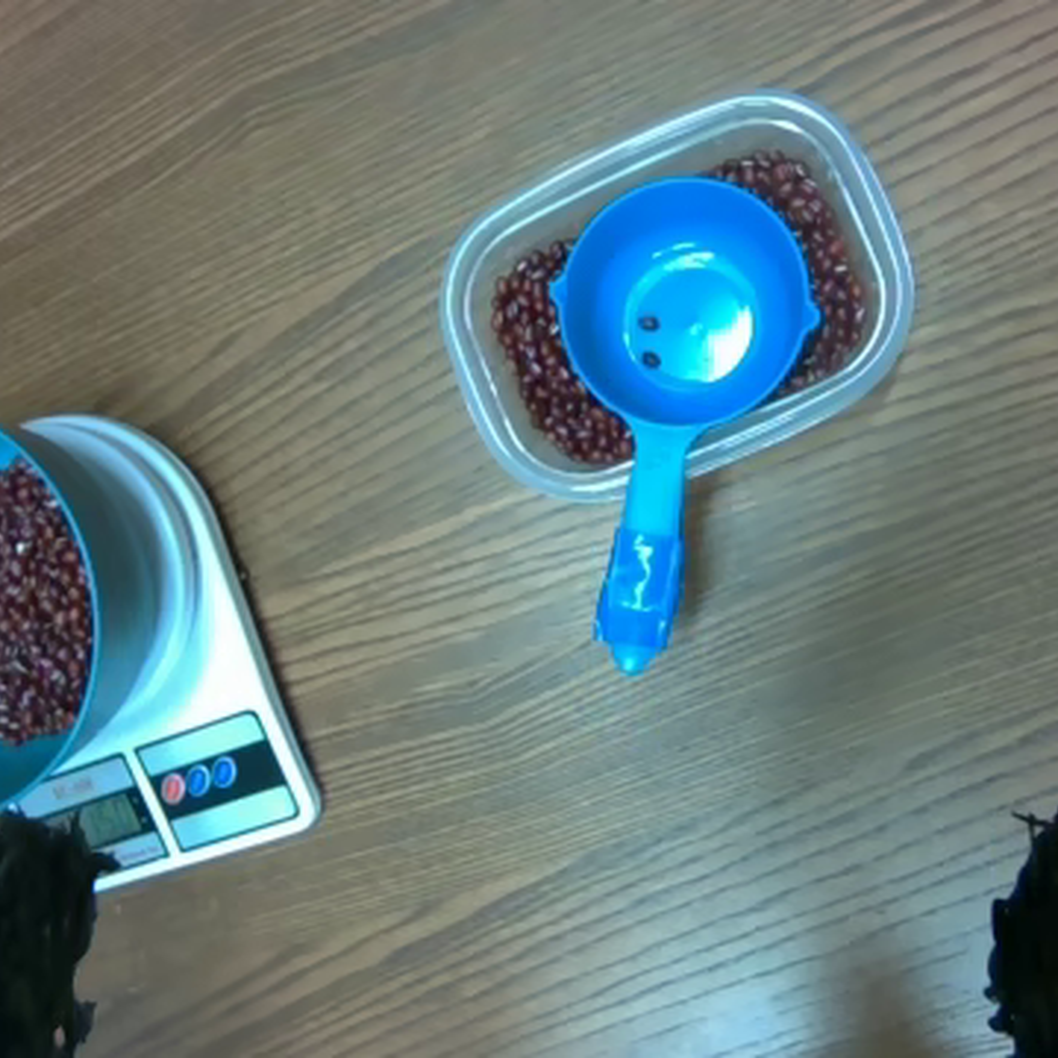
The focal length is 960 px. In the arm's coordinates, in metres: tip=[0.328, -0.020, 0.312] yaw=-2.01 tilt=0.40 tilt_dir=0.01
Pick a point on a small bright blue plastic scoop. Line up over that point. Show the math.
Small bright blue plastic scoop: pixel (680, 289)
Going straight down, the gripper lands at: (698, 559)
Offset right in the image ≈ -0.007 m
Offset up in the image ≈ 0.108 m
Image right, in the arm's axes = (cos(yaw), sin(yaw)) = (cos(-2.01), sin(-2.01)) = (-0.425, -0.905)
Image up, in the arm's axes = (-sin(yaw), cos(yaw)) = (0.905, -0.425)
Move = offset right × image right + offset up × image up = -0.007 × (-0.425, -0.905) + 0.108 × (0.905, -0.425) = (0.101, -0.040) m
Target = tip + move = (0.328, -0.020) + (0.101, -0.040) = (0.429, -0.060) m
Length of the move = √(0.101² + (-0.040)²) = 0.109 m
Lined up to begin with (within 0.02 m)? 0.109 ≥ 0.02, so no
